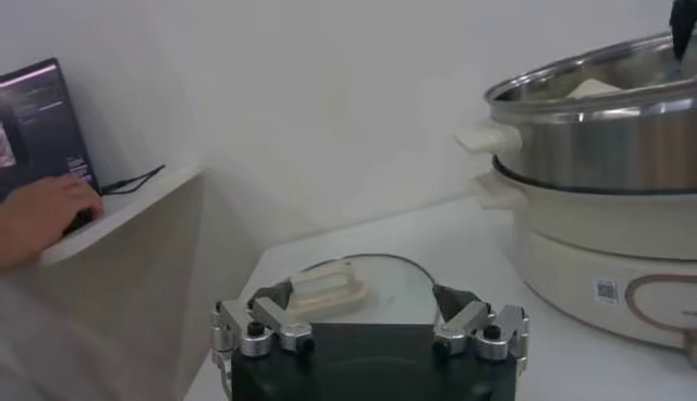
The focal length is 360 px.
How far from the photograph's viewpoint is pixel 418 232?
0.607m

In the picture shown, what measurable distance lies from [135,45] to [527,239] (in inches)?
27.76

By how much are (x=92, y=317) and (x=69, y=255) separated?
580mm

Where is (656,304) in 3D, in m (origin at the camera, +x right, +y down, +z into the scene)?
(0.239, 0.080, 0.276)

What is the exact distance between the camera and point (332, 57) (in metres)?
0.619

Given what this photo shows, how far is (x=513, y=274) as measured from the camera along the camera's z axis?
44.0cm

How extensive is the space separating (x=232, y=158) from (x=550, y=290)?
57.4 cm

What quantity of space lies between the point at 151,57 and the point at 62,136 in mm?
222

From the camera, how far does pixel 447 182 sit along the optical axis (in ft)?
2.222

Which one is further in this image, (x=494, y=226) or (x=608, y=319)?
(x=494, y=226)

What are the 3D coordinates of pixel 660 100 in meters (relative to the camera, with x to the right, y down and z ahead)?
(0.193, -0.063, 0.221)

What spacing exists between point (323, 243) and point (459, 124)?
1.079ft

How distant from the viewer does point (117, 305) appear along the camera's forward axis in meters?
0.832

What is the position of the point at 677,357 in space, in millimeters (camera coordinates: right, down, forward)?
(266, 126, 288)

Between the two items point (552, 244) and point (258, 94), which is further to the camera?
point (258, 94)

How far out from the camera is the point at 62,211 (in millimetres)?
416

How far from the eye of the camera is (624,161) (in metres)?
0.246

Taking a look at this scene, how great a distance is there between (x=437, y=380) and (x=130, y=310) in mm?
915

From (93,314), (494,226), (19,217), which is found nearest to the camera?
(19,217)

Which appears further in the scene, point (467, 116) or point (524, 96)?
point (467, 116)

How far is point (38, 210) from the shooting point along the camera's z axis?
1.308 ft

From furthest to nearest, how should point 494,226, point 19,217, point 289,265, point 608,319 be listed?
1. point 289,265
2. point 494,226
3. point 19,217
4. point 608,319

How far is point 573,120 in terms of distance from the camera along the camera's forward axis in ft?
0.852
